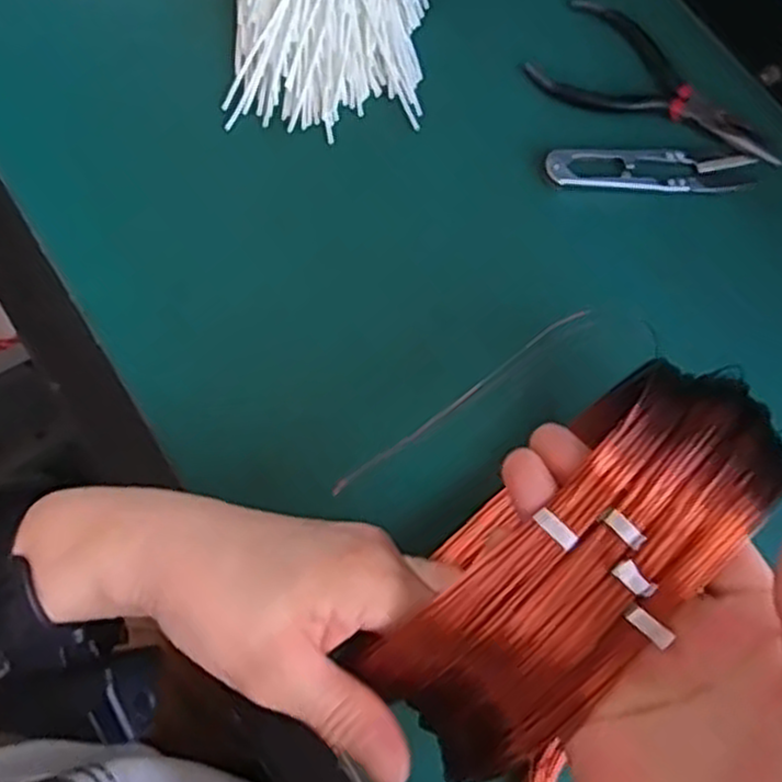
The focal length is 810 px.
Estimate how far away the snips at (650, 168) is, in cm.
38.6
